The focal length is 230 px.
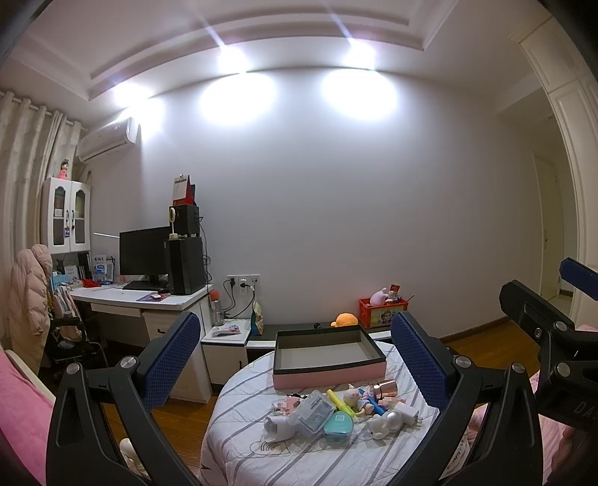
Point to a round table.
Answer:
(239, 445)

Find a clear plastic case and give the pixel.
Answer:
[312,409]

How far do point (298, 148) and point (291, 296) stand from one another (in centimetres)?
111.6

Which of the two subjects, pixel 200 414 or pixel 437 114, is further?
pixel 437 114

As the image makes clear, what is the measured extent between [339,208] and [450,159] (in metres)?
1.204

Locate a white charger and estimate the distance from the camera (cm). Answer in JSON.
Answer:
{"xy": [409, 413], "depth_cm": 30.2}

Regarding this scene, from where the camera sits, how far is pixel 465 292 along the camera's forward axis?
1672 mm

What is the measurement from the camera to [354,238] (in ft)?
5.449

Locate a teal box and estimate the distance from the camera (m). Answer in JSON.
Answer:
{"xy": [338, 428], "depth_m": 0.304}

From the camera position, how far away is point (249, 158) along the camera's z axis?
1641 millimetres

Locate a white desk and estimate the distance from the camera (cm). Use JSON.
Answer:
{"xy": [142, 306], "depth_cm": 114.1}

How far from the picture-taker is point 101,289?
4.636ft

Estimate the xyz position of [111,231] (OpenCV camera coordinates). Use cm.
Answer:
(-172.9, -13.7, 169.2)

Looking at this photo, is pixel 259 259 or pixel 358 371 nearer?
pixel 358 371

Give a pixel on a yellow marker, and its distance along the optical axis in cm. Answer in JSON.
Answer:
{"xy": [340, 402], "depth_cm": 39.0}

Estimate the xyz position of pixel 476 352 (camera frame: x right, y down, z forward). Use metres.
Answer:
(1.607, 0.929, 1.376)

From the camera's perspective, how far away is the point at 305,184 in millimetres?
1645

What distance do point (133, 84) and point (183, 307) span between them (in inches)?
79.85

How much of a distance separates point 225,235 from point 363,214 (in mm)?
1036

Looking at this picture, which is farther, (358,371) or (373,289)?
(373,289)

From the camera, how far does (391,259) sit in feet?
5.471

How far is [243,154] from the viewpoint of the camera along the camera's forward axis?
5.383ft

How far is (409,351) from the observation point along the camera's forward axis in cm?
8.6
